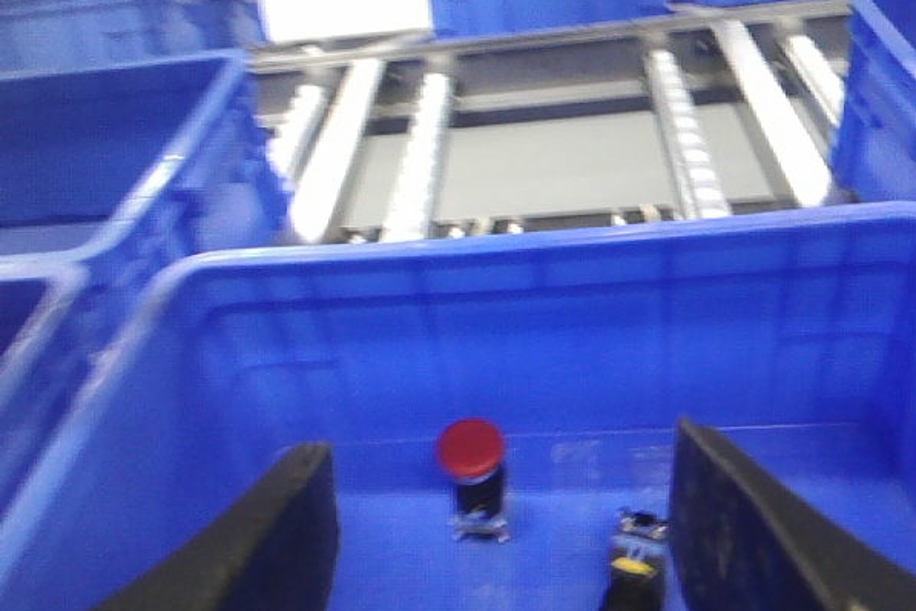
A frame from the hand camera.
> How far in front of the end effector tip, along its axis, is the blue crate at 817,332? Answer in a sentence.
That'd be 303 millimeters.
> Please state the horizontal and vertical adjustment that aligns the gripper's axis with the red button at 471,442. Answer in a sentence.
To line the gripper up with the red button at 471,442 in its own frame, it should move 13 millimeters to the left and 158 millimeters down.
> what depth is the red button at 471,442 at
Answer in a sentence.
It's 417 millimeters away.
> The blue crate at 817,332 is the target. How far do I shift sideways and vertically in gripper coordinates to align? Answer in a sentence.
Move the gripper 185 millimeters to the right and 109 millimeters down.
